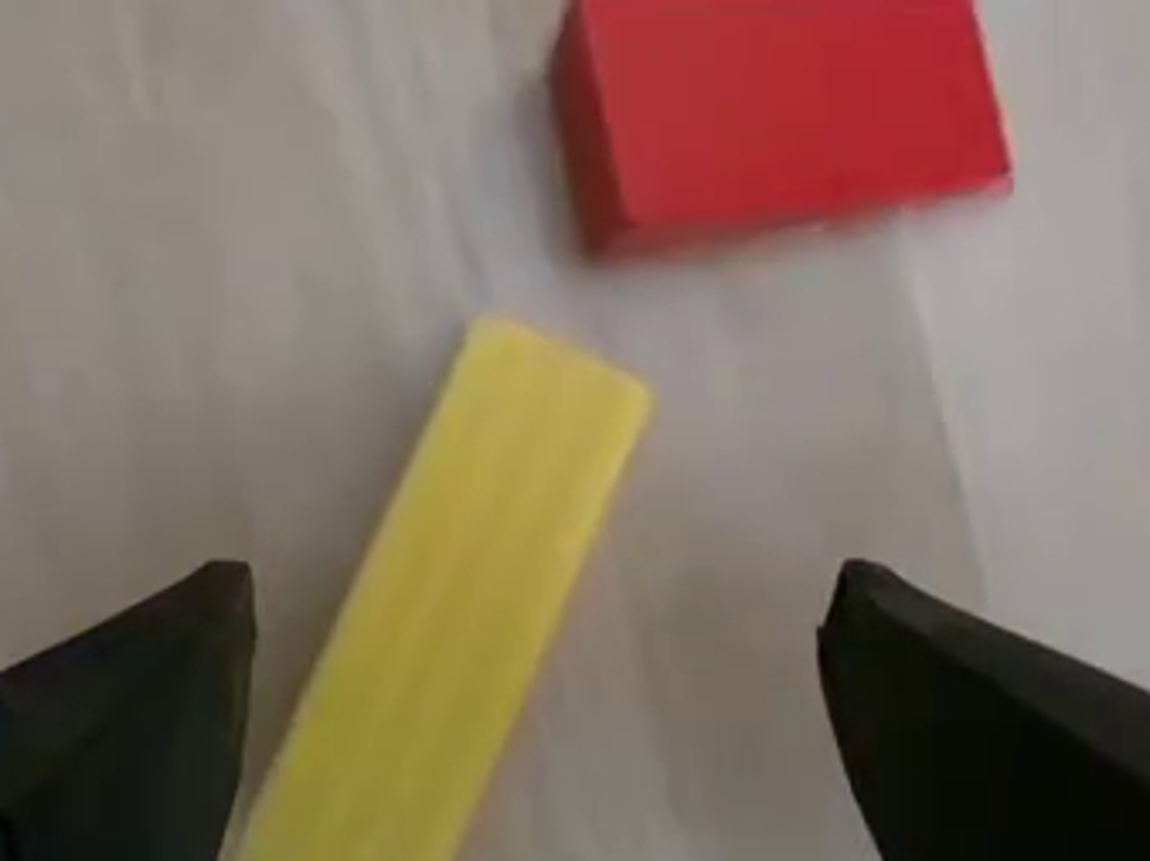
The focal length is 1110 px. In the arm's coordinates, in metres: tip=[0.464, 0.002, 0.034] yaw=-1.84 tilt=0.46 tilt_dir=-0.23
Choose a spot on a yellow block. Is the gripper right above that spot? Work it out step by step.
Yellow block: at (450, 614)
Going straight down, the gripper lands at: (545, 586)
Gap right in the picture ~ -0.012 m
Gap up in the picture ~ -0.003 m
Picture right, in the arm's axes = (cos(yaw), sin(yaw)) = (cos(-1.84), sin(-1.84)) = (-0.266, -0.964)
Picture up, in the arm's axes = (-sin(yaw), cos(yaw)) = (0.964, -0.266)
Move = gap right * picture right + gap up * picture up = -0.012 * (-0.266, -0.964) + (-0.003) * (0.964, -0.266) = (0.000, 0.012) m
Target = tip + move = (0.464, 0.002) + (0.000, 0.012) = (0.464, 0.014) m
Length of the move = sqrt(0.000**2 + 0.012**2) = 0.012 m
Lined up (within 0.02 m)? 0.012 < 0.02, so yes
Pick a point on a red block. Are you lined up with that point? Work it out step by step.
Red block: at (784, 107)
Going straight down, the gripper lands at: (545, 586)
Gap right in the picture ~ 0.029 m
Gap up in the picture ~ 0.058 m
Picture right, in the arm's axes = (cos(yaw), sin(yaw)) = (cos(-1.84), sin(-1.84)) = (-0.266, -0.964)
Picture up, in the arm's axes = (-sin(yaw), cos(yaw)) = (0.964, -0.266)
Move = gap right * picture right + gap up * picture up = 0.029 * (-0.266, -0.964) + 0.058 * (0.964, -0.266) = (0.048, -0.043) m
Target = tip + move = (0.464, 0.002) + (0.048, -0.043) = (0.512, -0.041) m
Length of the move = sqrt(0.048**2 + (-0.043)**2) = 0.064 m
Lined up (within 0.02 m)? 0.064 >= 0.02, so no
